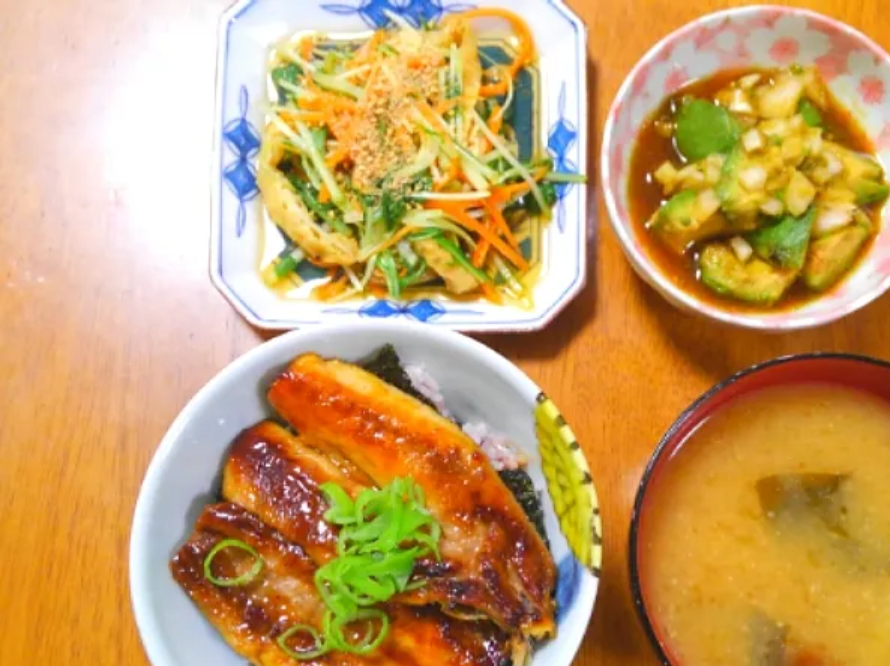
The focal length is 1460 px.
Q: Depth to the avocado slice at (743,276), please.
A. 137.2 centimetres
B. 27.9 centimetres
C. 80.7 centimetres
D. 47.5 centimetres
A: D.
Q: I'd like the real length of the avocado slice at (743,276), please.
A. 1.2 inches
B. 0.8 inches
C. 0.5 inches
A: A.
